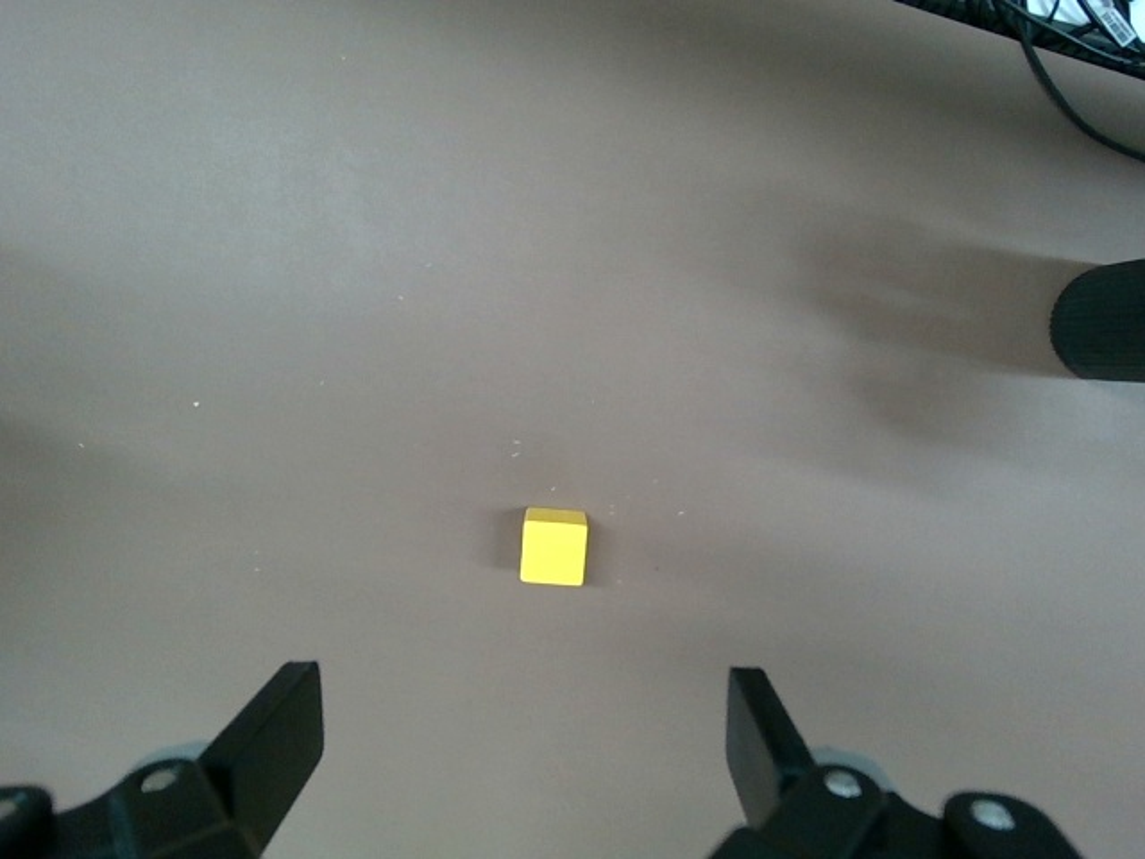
I'm wondering whether the yellow block at (555, 541) is less wide than 2.4 centimeters. Yes or no?
no
Camera distance of the yellow block at (555, 541)? Report lengths in centimeters. Leave out the unit.
54.3
